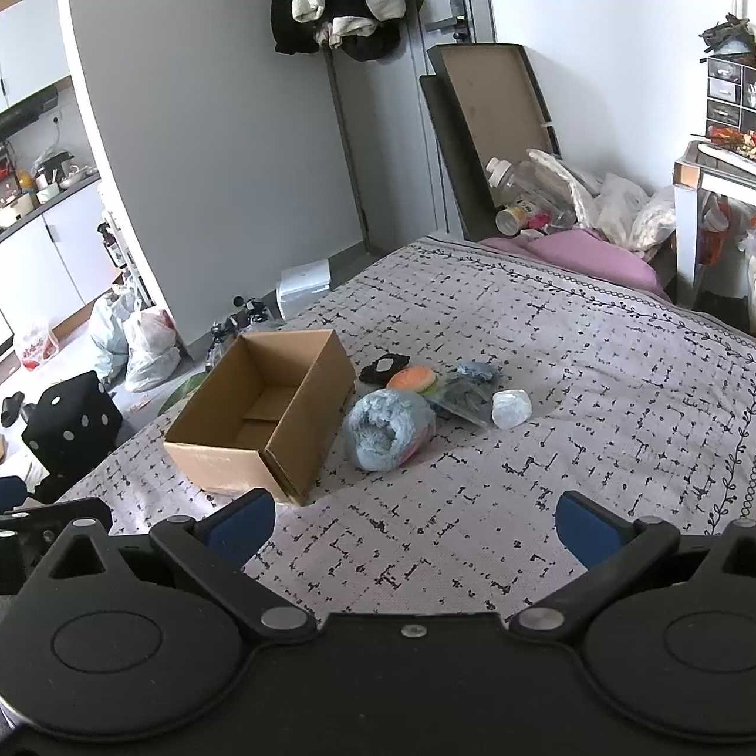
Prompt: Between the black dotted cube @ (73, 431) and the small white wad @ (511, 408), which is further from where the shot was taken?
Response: Looks like the black dotted cube.

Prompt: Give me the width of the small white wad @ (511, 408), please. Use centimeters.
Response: Best guess: 4.4 centimeters.

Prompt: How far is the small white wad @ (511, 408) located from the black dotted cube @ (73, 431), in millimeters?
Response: That's roughly 1270 millimeters.

